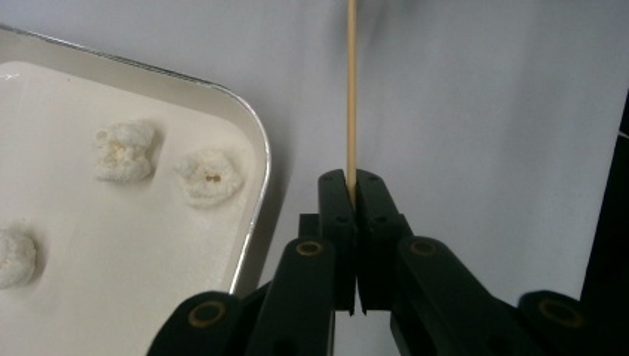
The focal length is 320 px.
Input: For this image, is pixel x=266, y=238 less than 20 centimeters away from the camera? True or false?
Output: True.
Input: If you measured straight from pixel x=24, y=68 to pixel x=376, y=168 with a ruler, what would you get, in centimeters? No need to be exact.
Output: Around 16 centimeters.
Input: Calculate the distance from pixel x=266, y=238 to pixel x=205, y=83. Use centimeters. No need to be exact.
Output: Around 6 centimeters.
